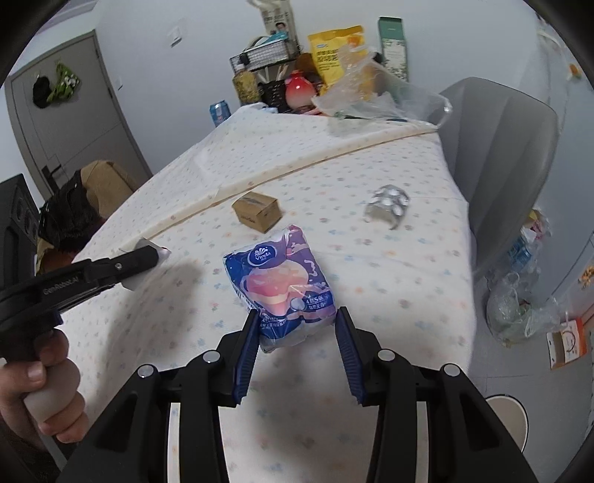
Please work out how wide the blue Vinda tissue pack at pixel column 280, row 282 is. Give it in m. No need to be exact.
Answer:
It measures about 0.05 meters.
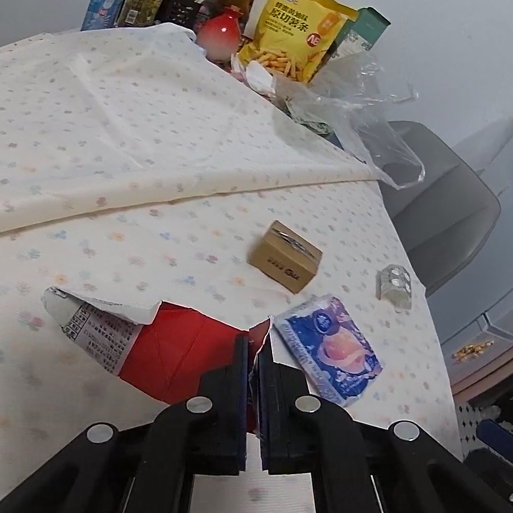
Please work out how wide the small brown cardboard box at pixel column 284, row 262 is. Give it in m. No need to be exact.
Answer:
It measures about 0.05 meters.
